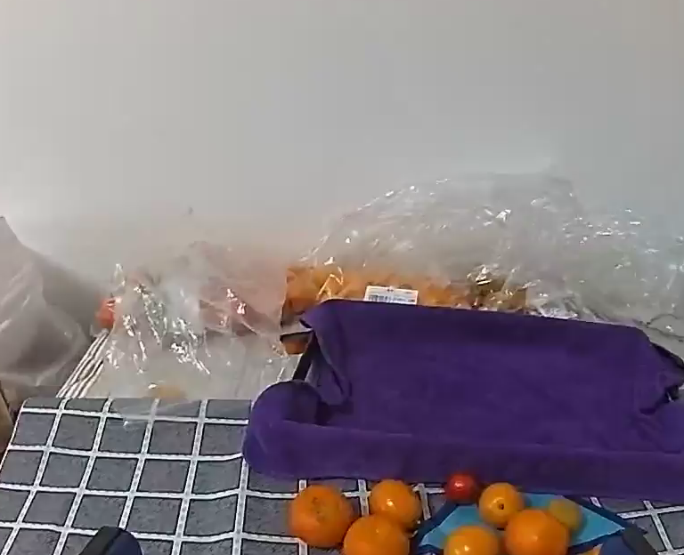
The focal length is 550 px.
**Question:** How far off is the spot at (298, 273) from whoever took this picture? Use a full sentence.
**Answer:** The distance between the lens and the spot at (298, 273) is 61.3 cm.

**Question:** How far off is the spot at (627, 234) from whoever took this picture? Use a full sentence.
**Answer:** The distance between the lens and the spot at (627, 234) is 55.9 cm.

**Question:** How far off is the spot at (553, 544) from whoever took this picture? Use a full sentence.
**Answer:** The distance between the lens and the spot at (553, 544) is 27.4 cm.

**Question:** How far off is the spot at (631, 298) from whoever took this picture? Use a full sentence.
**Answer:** The distance between the lens and the spot at (631, 298) is 58.2 cm.

